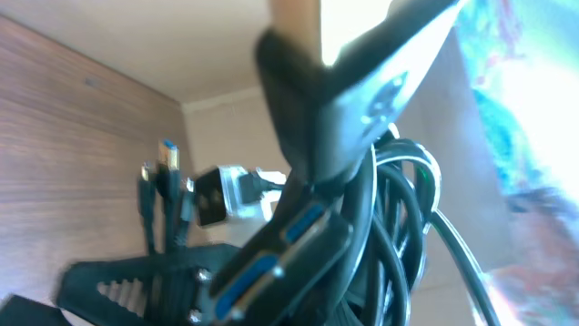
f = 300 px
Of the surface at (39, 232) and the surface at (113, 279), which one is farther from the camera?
the surface at (39, 232)
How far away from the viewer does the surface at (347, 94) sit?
62 millimetres
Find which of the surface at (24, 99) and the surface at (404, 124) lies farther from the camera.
the surface at (404, 124)
